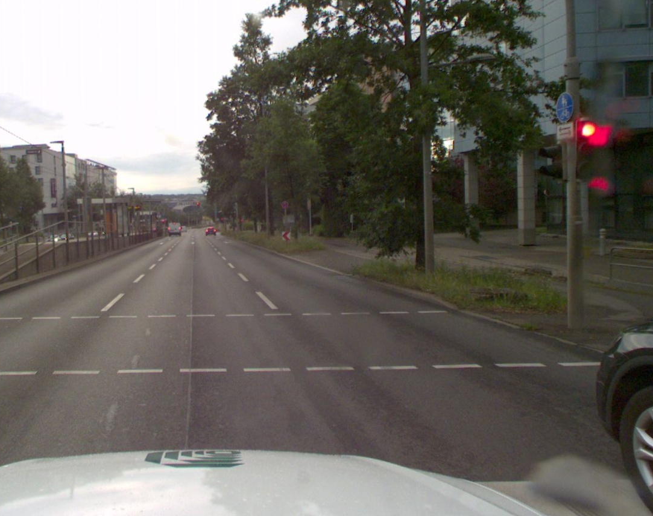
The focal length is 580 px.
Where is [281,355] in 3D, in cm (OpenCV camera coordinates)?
(-61, 117, 722)

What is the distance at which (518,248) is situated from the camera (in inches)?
1456

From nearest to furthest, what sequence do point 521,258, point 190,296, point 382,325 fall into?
1. point 382,325
2. point 190,296
3. point 521,258

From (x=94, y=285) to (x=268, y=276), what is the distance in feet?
18.4

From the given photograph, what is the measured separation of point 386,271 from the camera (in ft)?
57.8

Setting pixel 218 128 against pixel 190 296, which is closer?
pixel 190 296

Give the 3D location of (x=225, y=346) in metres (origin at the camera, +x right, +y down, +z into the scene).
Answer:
(-1.39, 1.16, 7.68)

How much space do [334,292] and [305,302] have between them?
173cm

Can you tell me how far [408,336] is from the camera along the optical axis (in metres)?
8.80

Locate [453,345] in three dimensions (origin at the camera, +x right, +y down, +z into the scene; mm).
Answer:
(1493, 1090, 8146)

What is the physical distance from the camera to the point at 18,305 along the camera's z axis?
11.3 meters

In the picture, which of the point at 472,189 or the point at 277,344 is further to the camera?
the point at 472,189

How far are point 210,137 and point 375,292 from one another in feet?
105

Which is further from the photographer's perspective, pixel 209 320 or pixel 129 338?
pixel 209 320

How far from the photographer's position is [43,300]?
12250mm

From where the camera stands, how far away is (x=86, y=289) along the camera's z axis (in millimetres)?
14224

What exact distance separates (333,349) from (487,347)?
1.91 metres

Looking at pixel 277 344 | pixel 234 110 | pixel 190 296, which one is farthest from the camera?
pixel 234 110

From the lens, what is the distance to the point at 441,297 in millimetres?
12470

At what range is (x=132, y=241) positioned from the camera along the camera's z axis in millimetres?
48348

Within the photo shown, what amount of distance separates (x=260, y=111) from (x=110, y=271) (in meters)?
26.6

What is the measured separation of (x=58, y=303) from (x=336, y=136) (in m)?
39.7

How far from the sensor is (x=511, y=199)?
59.5 metres
